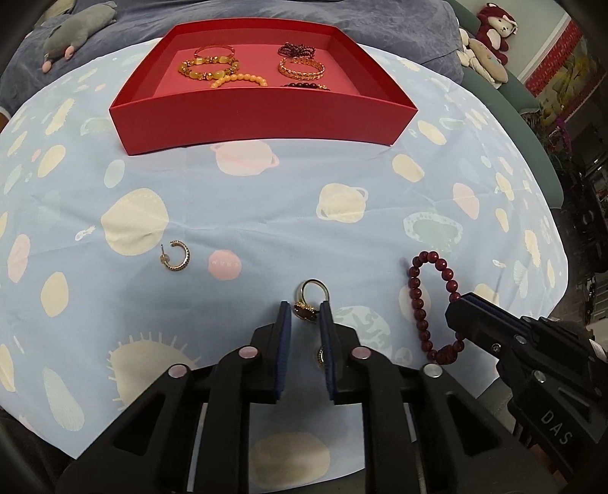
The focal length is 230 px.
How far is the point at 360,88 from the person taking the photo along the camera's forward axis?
0.227m

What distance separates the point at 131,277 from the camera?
0.111 meters

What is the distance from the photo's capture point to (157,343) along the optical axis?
10.3 centimetres

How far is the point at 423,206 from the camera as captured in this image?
0.596 feet

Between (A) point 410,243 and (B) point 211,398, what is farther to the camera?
(A) point 410,243

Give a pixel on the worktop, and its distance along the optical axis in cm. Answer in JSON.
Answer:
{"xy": [265, 212], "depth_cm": 14.7}

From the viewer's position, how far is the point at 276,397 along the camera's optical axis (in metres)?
0.065

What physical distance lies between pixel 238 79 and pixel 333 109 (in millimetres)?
130

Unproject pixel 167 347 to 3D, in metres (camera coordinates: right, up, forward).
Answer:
(-0.075, -0.055, 0.104)

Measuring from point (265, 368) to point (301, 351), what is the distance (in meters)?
0.051

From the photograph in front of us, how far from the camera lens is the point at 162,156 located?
14.4cm

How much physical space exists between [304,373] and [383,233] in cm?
10.8

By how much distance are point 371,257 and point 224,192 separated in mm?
106

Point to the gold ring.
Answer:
(308,301)

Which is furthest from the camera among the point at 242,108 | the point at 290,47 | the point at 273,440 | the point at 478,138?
the point at 478,138

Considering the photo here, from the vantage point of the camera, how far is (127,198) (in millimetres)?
127

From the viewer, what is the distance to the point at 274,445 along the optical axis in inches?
3.72

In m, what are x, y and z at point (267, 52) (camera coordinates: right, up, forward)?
(-0.051, 0.270, 0.239)

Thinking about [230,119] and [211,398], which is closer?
[211,398]

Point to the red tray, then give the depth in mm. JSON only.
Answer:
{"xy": [258, 121], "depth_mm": 150}
